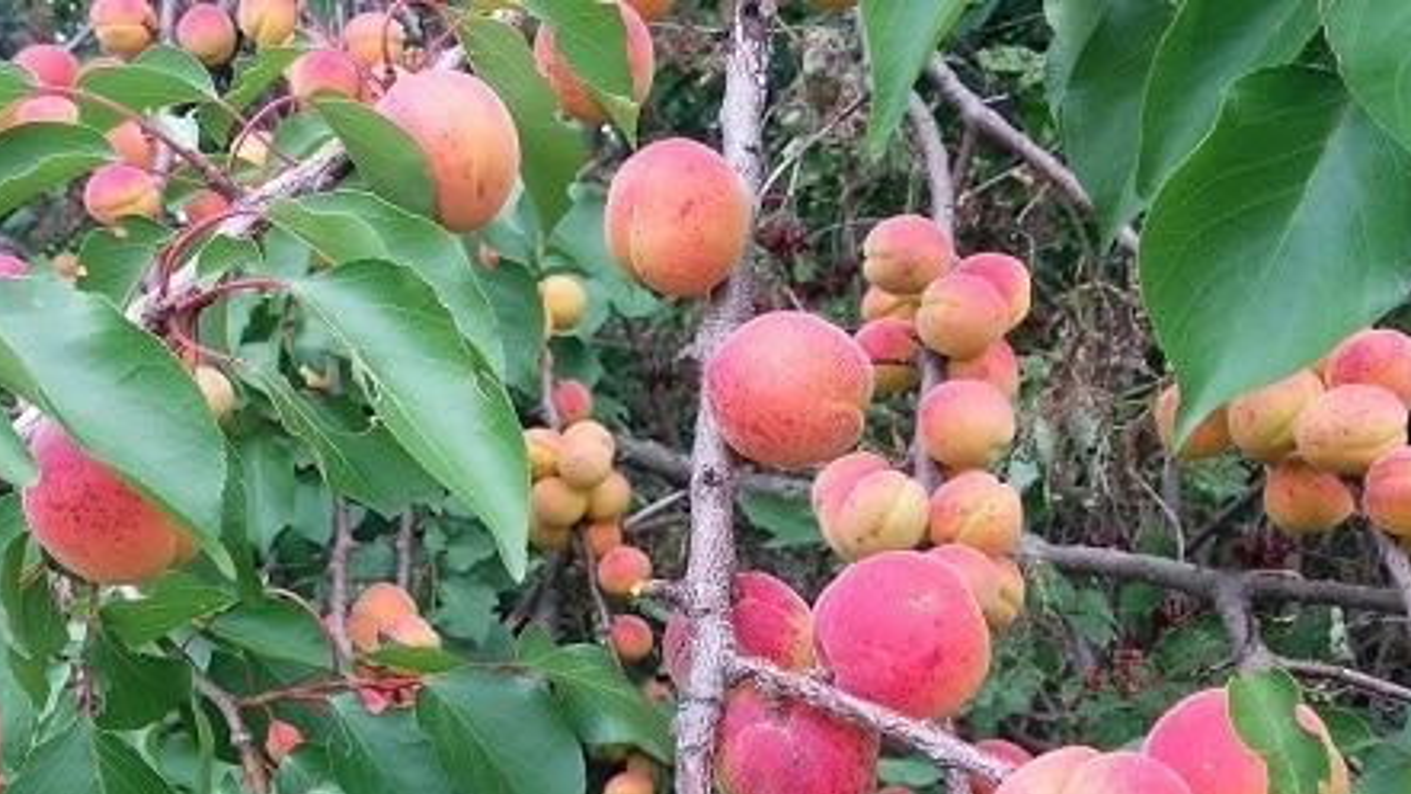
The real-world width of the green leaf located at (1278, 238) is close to 0.051 m.
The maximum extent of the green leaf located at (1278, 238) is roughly 0.073 m.
